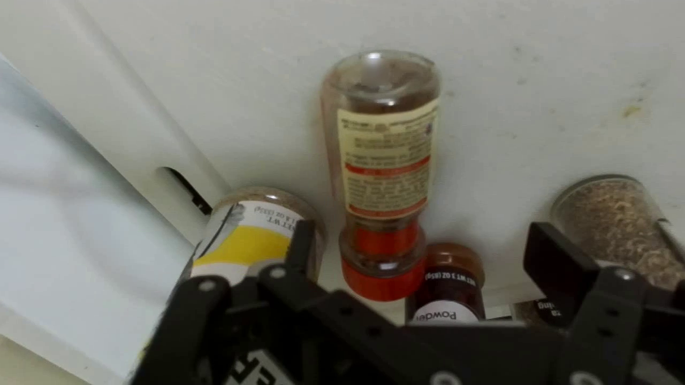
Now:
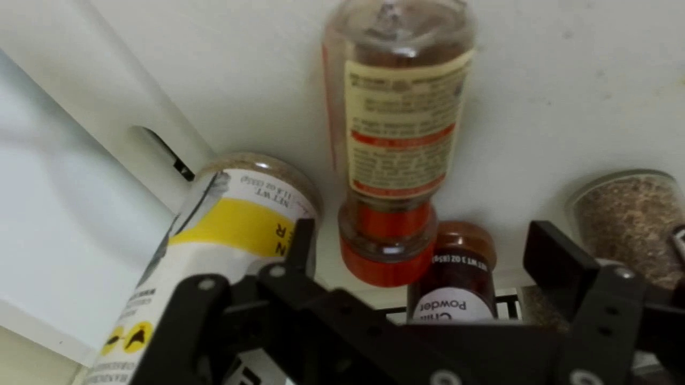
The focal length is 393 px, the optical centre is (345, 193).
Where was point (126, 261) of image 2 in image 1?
[147, 290]
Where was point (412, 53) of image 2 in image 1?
[391, 102]
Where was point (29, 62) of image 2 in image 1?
[74, 116]
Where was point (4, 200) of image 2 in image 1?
[44, 236]
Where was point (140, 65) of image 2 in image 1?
[169, 116]
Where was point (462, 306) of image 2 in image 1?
[453, 316]
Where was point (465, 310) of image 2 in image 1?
[455, 319]
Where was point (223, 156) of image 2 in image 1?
[238, 190]
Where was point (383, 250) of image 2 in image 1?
[379, 266]
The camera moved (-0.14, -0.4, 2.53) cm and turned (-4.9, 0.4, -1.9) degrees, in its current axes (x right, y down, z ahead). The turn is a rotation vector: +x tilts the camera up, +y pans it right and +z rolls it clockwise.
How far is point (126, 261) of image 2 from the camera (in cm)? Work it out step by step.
Match in image 1: (147, 290)
Lens distortion: small
With the camera's turn undone = (147, 290) rotated by (4.9, -0.4, 1.9) degrees = (144, 249)
Parallax in x = 144 - 126 = 18 px
Pixels from centre = 144 - 345 = -201 px
Depth = (focal length * move right - pixels from centre * move ahead) / parallax = (393 * (-0.14) - (-201) * 2.53) / 18 = (-55.02 - (-508.53)) / 18 = 453.51 / 18 = 25.2 cm
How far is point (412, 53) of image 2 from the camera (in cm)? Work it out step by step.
Match in image 1: (391, 102)
Lens distortion: small
With the camera's turn undone = (391, 102) rotated by (4.9, -0.4, 1.9) degrees = (393, 67)
Parallax in x = 393 - 412 = -19 px
Pixels from centre = 393 - 345 = 48 px
Depth = (focal length * move right - pixels from centre * move ahead) / parallax = (393 * (-0.14) - 48 * 2.53) / (-19) = (-55.02 - 121.44) / (-19) = -176.46 / (-19) = 9.3 cm
